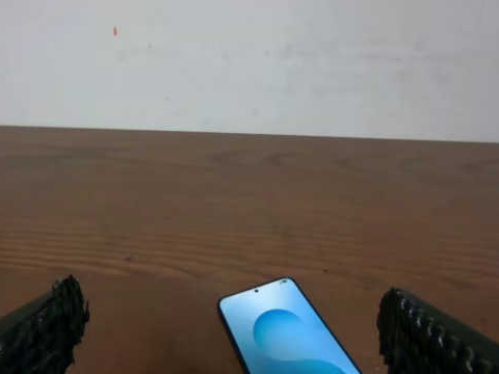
Question: I'd like the distance from the camera to the phone near (286, 343). Answer in a sentence.
Answer: The phone near (286, 343) has a depth from the camera of 10.1 inches.

Question: Which way should you move, and how far in each direction, so you point directly at the phone near (286, 343)? Answer in a sentence.
Answer: The gripper is lined up with the phone near (286, 343) once it moves 1.6 inches to the right and 5.8 inches down.

